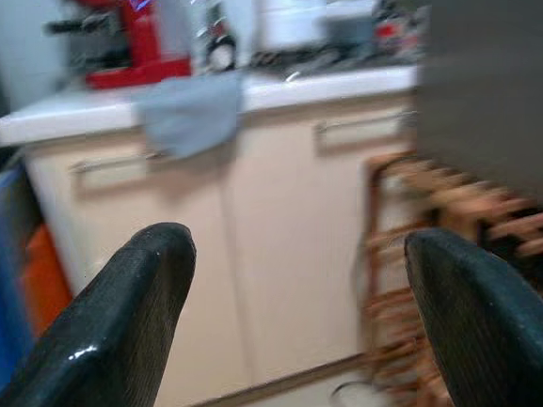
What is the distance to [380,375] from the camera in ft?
3.138

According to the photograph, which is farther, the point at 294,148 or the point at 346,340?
the point at 346,340

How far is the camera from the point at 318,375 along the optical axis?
2.990ft

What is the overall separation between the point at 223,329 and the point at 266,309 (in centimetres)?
9.8

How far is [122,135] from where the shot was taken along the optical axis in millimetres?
588

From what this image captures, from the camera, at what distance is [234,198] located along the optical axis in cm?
69.3

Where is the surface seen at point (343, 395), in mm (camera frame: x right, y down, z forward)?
(183, 486, 959)

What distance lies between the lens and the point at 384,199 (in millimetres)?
774

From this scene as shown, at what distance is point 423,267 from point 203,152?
58.0 cm

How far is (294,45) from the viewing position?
3.097 feet

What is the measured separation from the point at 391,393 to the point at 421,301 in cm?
104.1

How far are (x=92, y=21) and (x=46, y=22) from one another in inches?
7.18

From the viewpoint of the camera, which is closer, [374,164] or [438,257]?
[438,257]

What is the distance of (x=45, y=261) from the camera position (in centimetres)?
60.9

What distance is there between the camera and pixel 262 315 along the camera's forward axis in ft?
2.623

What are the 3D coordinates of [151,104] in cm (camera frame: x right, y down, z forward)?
(-18.5, -15.3, 58.6)

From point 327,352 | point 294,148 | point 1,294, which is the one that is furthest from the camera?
point 327,352

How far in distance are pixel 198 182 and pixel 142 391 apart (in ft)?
1.980

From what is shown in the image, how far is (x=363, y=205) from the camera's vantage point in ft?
2.522

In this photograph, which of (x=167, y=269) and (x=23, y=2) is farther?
(x=23, y=2)

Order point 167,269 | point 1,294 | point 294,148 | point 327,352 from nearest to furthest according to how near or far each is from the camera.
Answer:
point 167,269 → point 1,294 → point 294,148 → point 327,352

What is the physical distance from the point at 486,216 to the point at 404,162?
25.3 cm

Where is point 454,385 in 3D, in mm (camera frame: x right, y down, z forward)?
(38, 38, 79)
